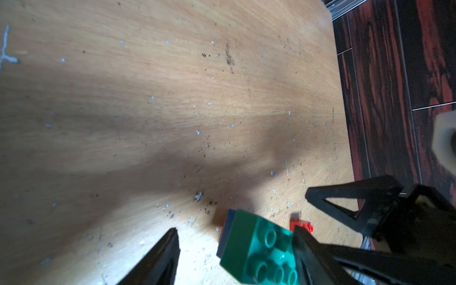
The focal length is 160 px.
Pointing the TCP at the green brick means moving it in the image down.
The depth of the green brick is 10 centimeters.
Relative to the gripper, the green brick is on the right.
